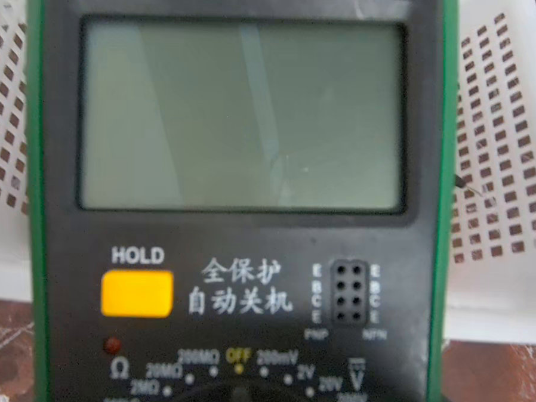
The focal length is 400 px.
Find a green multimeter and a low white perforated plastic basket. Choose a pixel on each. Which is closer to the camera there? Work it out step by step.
Green multimeter: at (243, 65), depth ≈ 7.7 cm
Low white perforated plastic basket: at (521, 269), depth ≈ 24.4 cm
Compare the depths: 7.7 < 24.4
Answer: green multimeter
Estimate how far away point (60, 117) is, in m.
0.075
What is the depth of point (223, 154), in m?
0.076
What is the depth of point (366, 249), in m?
0.076
